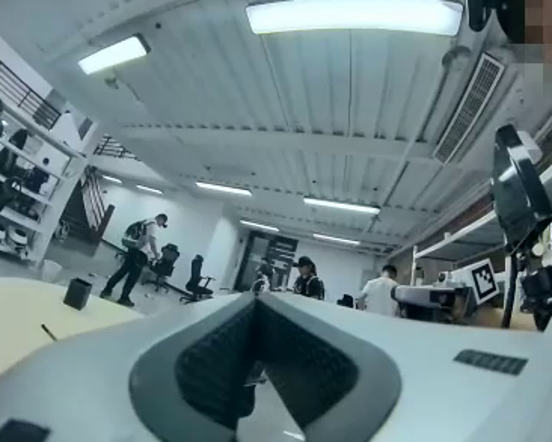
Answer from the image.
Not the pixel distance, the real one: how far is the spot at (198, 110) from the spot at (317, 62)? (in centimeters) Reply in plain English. Measured point to point, the spot at (198, 110) and the spot at (317, 62) are 174.8 centimeters apart.
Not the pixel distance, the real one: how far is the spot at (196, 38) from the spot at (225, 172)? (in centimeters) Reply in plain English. Measured point to point, the spot at (196, 38) and the spot at (225, 172) are 301.0 centimeters apart.
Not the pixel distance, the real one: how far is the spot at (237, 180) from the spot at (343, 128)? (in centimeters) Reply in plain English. Measured point to point, the spot at (237, 180) and the spot at (343, 128) are 275.7 centimeters apart.
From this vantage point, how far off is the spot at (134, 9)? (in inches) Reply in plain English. From where the picture was taken, the spot at (134, 9) is about 43.3 inches away.
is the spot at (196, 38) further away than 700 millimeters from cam Yes.
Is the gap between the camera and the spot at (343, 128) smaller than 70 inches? No.
